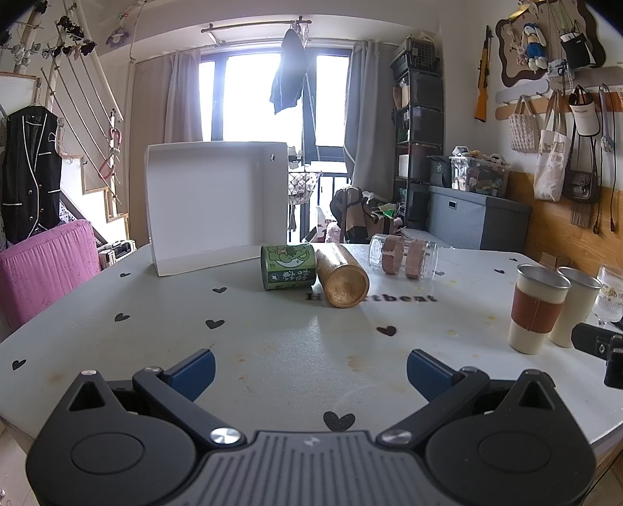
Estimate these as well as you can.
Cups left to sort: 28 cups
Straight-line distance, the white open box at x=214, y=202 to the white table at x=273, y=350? 18.3 in.
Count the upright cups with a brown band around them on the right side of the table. One cup
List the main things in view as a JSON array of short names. ["white table", "white open box", "green printed can-like cup", "gold-brown cup", "clear glass", "paper-style cups", "hanging bags", "curtains", "window", "black shelf with bins", "gripper"]
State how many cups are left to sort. 28 cups
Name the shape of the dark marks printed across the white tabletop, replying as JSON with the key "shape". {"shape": "heart"}
